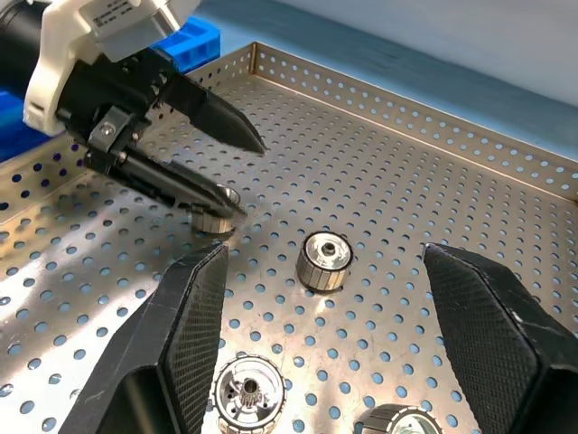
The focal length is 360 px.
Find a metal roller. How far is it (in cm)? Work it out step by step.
Pixel: (326, 255)
Edge pixels: (316, 289), (332, 232)
Span in pixels = √((332 - 316)² + (289 - 232)²) = 59 px
Actual span ≈ 4.0 cm
Depth = focal length · actual span / span in pixels = 360 · 4.0 / 59 = 24.4 cm
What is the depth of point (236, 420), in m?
0.16
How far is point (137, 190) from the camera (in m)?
0.21
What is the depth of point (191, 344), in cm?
7.1
